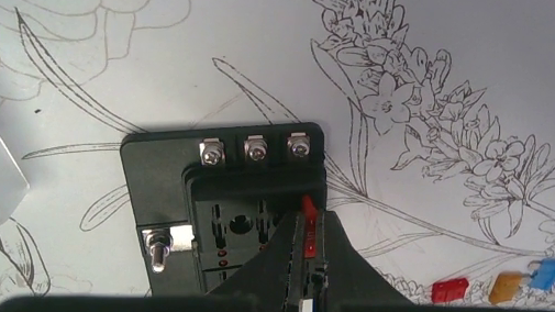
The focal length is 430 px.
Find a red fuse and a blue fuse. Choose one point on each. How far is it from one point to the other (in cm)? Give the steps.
Red fuse: pixel (444, 291), depth ≈ 22.1 cm
Blue fuse: pixel (548, 269), depth ≈ 23.0 cm
Gap in the image plane ≈ 6.0 cm
Depth gap = 23.0 − 22.1 = 0.9 cm
Straight-line distance = √(gap in the image plane² + depth gap²) = √(6.0² + 0.9²) = 6.1 cm
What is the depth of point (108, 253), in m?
0.17
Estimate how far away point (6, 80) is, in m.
0.13
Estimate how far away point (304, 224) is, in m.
0.13
